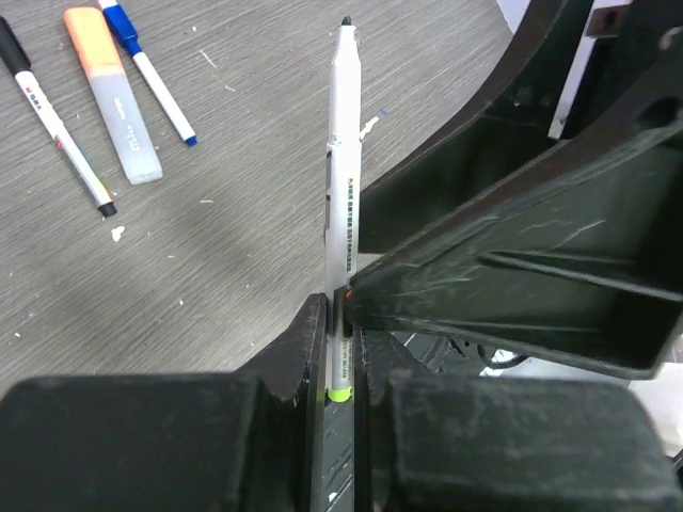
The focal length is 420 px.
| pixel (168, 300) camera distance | 0.29m. |
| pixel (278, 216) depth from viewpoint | 0.34m. |
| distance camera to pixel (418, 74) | 0.43m. |
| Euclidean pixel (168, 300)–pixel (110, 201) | 0.08m. |
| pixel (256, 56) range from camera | 0.35m. |
